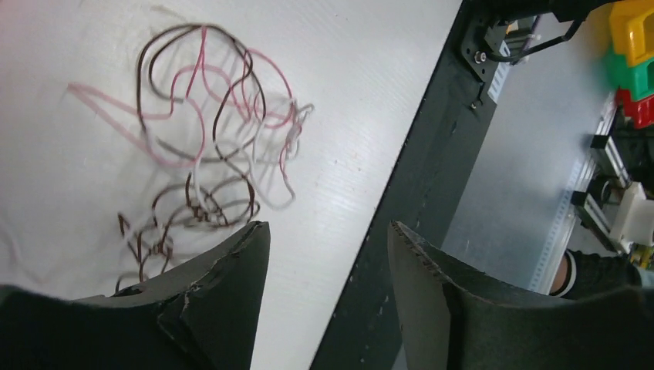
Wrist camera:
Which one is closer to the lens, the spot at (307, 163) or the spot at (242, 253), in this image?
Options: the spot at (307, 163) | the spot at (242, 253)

the spot at (242, 253)

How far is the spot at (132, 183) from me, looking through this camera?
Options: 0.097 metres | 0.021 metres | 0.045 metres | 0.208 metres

0.208 metres

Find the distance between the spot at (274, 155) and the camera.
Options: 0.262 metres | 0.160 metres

0.262 metres

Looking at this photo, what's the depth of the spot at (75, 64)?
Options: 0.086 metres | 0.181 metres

0.181 metres

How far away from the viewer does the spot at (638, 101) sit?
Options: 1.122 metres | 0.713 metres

0.713 metres

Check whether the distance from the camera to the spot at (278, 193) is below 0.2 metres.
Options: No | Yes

No

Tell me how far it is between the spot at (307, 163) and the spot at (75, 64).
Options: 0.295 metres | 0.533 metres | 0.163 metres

0.163 metres

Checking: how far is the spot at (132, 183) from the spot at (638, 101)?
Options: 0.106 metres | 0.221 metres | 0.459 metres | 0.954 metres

0.954 metres

